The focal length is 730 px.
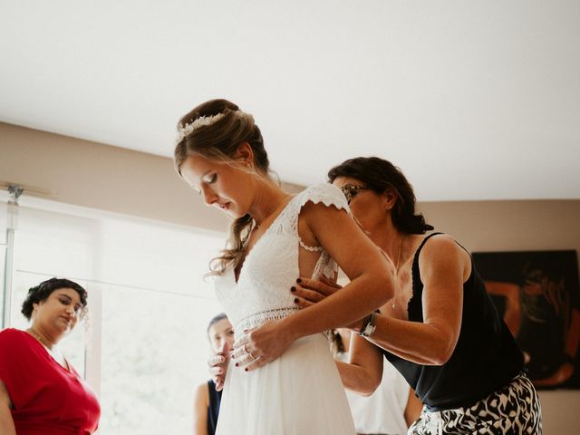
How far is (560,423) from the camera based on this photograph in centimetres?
488

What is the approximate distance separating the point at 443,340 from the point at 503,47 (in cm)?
200

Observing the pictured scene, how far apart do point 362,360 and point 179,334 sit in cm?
272

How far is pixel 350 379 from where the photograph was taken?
1884 mm

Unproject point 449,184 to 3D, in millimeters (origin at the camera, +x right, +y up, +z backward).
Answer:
(1089, 227, -5000)

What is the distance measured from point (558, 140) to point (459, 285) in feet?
9.24

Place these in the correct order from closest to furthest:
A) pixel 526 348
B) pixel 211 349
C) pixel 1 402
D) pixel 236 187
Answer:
1. pixel 236 187
2. pixel 1 402
3. pixel 211 349
4. pixel 526 348

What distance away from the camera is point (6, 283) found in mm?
3717

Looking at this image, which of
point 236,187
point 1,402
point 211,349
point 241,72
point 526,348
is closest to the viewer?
point 236,187

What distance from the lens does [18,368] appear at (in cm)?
307

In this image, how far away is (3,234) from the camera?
3750 millimetres

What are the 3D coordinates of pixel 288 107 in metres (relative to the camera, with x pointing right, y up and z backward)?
(-0.01, 0.58, -3.83)

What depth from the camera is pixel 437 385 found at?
177 centimetres

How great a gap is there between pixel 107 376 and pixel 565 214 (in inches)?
131

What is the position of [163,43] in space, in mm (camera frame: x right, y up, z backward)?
(-546, 750, -3154)

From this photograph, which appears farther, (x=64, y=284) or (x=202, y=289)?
(x=202, y=289)

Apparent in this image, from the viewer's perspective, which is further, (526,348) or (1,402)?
(526,348)

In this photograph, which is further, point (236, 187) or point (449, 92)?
point (449, 92)

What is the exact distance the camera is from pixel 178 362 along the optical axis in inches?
176

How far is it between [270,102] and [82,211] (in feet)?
4.07

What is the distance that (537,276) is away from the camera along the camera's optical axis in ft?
16.5

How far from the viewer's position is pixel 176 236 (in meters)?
4.51

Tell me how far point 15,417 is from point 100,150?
1.72 meters
